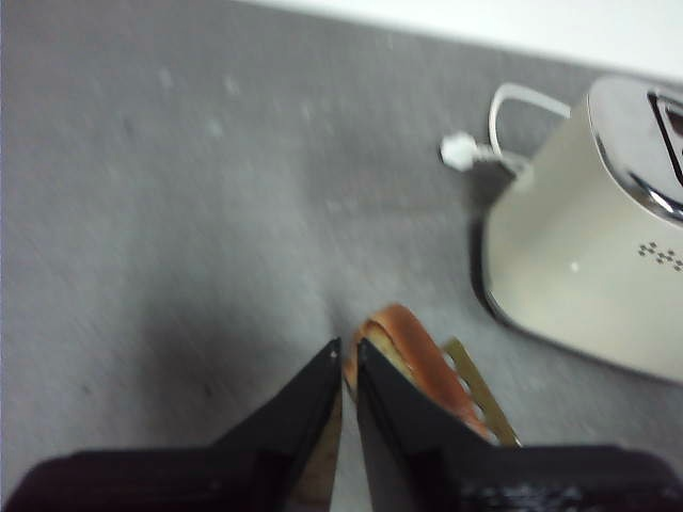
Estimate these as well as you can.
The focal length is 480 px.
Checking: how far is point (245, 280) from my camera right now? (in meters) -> 0.381 meters.
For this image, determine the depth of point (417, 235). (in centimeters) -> 46.4 centimeters.
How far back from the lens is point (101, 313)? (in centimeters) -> 33.4 centimeters.
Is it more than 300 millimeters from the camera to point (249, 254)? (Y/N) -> Y.
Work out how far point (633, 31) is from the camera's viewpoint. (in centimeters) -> 77.7 centimeters.
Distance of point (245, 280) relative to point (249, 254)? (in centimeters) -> 2.5 centimeters.
